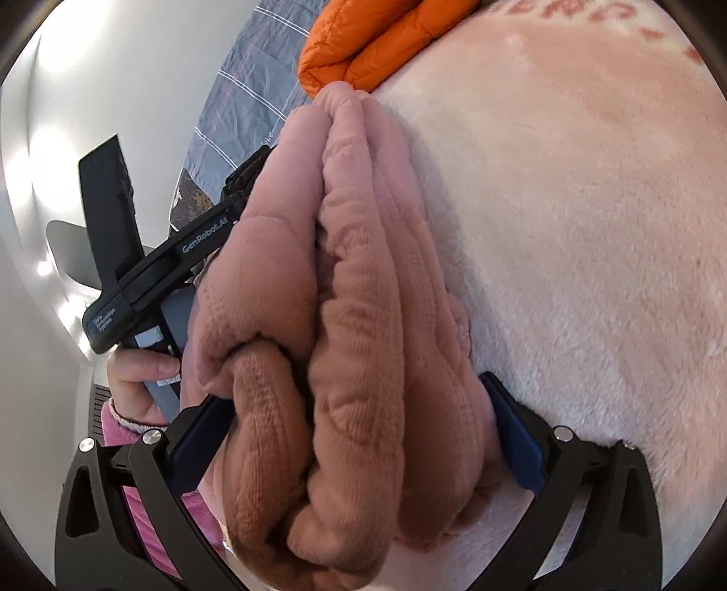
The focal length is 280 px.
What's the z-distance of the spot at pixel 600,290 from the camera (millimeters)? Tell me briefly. The spot at pixel 600,290 has a depth from the camera of 64 mm.
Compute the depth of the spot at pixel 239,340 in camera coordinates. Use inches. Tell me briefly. The spot at pixel 239,340 appears at a camera distance of 3.1 in.
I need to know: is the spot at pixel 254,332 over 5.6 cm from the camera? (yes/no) Yes
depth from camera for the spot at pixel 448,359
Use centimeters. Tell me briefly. Seen from the camera, the spot at pixel 448,359 lies at a depth of 9.0 cm.
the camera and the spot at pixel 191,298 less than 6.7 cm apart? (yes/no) No
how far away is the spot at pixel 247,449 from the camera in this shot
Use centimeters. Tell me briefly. From the viewpoint of this photo, the spot at pixel 247,449 is 6.7 cm away.
